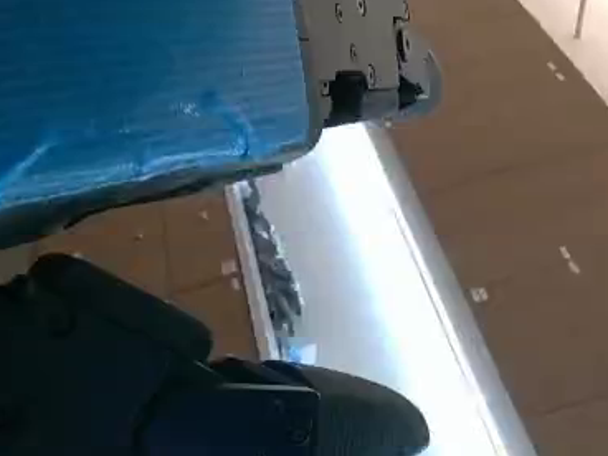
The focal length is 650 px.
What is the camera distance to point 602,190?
2174 millimetres

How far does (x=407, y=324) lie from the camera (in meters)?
2.274

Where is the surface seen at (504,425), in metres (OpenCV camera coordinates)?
(0.574, 0.563, 1.784)

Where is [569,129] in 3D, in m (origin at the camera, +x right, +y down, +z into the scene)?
(0.974, -0.359, 2.383)

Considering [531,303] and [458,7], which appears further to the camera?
[458,7]

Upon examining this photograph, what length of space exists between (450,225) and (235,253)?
0.760 metres

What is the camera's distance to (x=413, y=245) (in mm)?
2287

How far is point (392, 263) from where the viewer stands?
247.2cm

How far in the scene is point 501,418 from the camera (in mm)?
1801

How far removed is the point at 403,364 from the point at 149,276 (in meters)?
0.935

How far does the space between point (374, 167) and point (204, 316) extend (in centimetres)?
104.8

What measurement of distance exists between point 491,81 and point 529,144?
388mm

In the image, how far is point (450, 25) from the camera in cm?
293.6

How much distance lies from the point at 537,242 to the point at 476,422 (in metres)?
0.624

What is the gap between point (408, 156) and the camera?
2.481 metres

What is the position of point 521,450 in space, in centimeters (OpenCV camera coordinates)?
(60.5, 61.7, 173.0)

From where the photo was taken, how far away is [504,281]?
2.042 meters

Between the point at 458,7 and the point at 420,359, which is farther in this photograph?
the point at 458,7

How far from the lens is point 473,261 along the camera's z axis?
2117mm

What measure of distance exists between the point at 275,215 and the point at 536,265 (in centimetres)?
113.3
